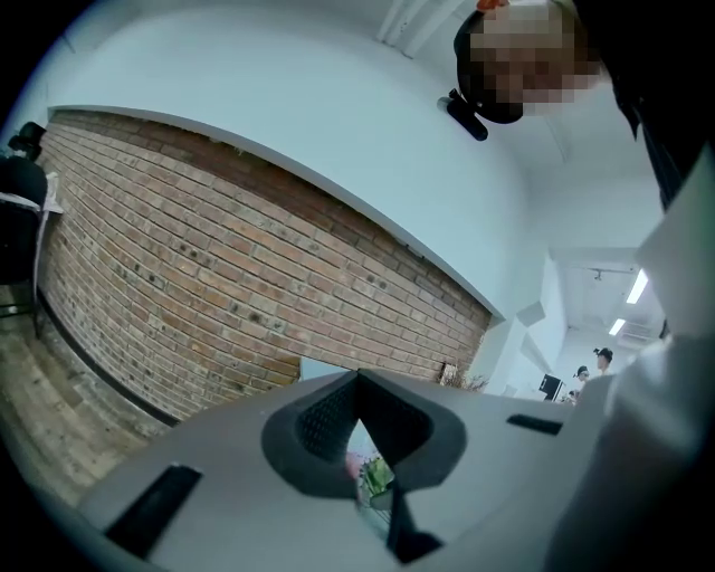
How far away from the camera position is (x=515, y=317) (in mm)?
1052

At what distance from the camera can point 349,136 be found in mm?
552

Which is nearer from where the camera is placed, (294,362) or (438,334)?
(294,362)

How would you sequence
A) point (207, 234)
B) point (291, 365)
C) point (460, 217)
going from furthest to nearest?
point (460, 217) > point (291, 365) > point (207, 234)

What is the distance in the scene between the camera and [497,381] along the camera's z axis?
1.056 meters

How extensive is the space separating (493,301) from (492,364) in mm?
526

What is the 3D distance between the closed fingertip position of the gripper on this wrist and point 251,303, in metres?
0.658

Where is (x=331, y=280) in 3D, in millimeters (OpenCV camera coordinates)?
(-119, -25, 711)

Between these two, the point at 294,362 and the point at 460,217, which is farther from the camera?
the point at 460,217

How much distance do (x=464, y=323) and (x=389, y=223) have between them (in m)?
0.892

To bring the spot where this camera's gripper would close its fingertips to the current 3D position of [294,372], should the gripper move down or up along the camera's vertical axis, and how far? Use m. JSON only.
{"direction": "down", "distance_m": 0.332}

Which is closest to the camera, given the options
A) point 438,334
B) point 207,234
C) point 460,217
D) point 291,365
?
point 207,234

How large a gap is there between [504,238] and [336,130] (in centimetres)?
125.7

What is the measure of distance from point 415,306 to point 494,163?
4.252 ft

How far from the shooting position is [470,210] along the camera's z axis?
32.42 inches

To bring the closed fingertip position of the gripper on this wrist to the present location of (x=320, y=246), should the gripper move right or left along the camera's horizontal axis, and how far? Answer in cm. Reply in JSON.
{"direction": "left", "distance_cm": 17.0}

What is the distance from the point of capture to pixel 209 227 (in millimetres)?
518

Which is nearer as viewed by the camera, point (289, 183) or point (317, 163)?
point (317, 163)

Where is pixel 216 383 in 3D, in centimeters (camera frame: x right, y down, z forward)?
(-64.1, 43.5, 56.3)

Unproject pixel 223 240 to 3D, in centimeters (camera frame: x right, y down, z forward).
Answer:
(-52.7, -18.1, 54.6)

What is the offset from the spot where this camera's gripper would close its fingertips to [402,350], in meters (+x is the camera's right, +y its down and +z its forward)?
(0.231, 0.295, 0.773)

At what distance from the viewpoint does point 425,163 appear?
2.263 feet

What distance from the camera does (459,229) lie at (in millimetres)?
796

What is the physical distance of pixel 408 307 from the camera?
2.844ft

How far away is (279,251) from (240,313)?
0.963ft

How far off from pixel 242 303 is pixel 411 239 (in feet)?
2.491

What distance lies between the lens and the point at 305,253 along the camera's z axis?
2.175ft
